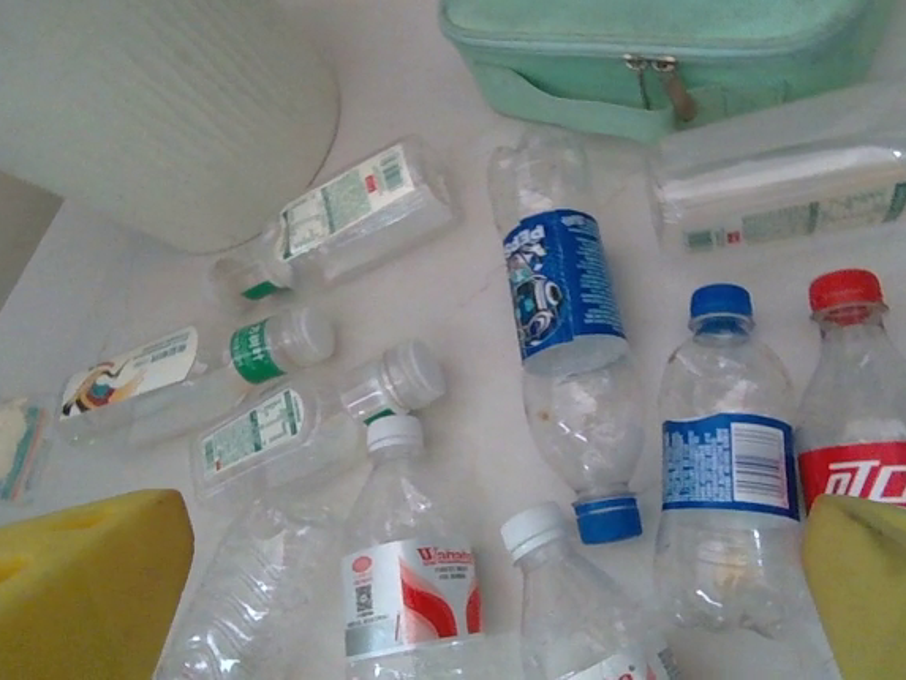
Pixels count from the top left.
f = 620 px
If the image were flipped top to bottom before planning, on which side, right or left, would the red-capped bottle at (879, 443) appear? Right.
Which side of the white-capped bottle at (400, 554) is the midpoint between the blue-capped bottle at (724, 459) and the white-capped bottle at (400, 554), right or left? Right.
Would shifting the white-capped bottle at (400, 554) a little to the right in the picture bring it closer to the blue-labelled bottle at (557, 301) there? Yes.
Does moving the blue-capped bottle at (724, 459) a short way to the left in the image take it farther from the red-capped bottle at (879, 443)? Yes.
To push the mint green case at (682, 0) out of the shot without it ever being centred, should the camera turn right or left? Left.
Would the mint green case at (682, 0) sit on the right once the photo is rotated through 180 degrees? No.
